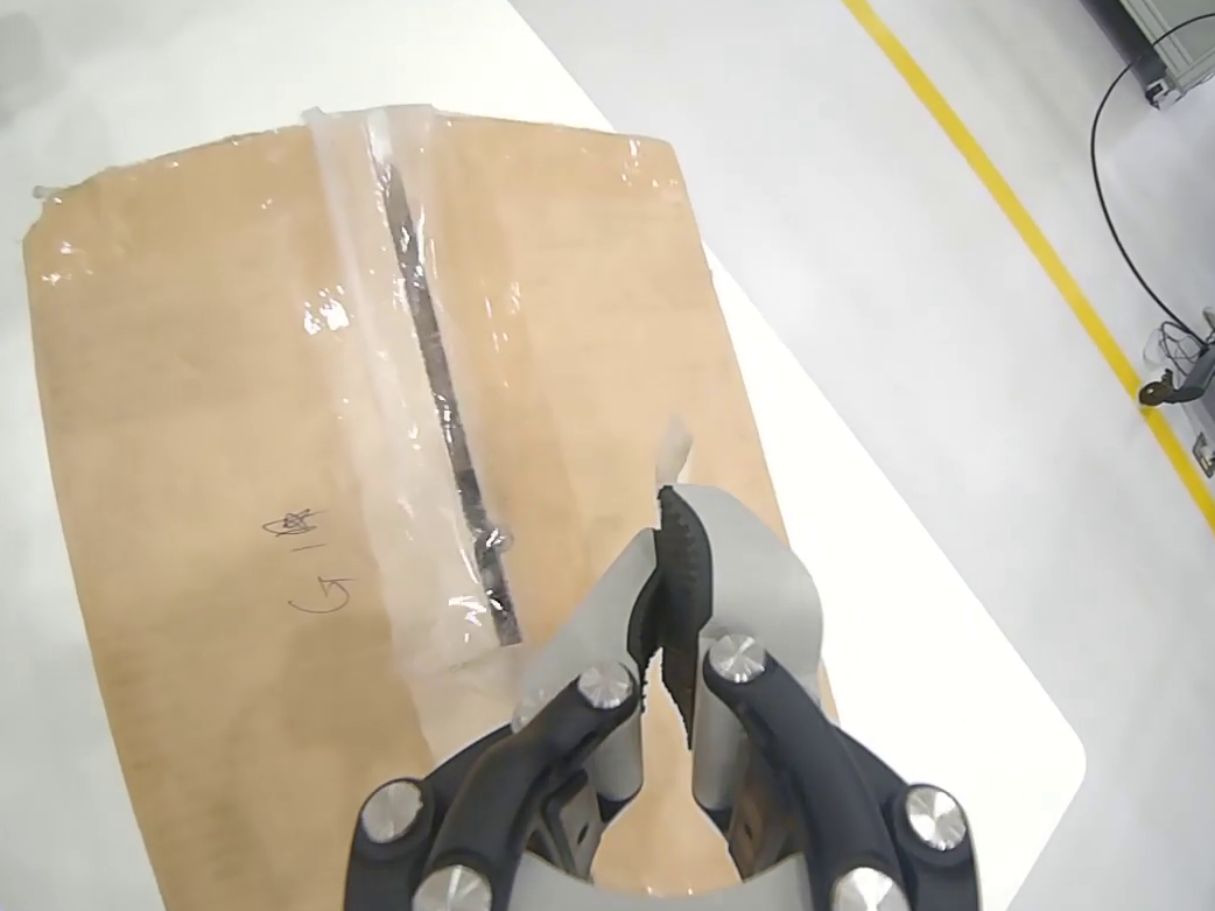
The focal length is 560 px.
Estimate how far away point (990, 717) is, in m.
0.464
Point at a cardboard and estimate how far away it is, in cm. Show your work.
Pixel: (225, 333)
Edges: (96, 667), (771, 488)
Apparent size = √((771 − 96)² + (667 − 488)²) = 698 px
Physical size ≈ 23.6 cm
Depth = focal length × physical size ÷ apparent size = 560 × 23.6 ÷ 698 = 18.9 cm
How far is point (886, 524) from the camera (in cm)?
45.6
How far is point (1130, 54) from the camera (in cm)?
198.1
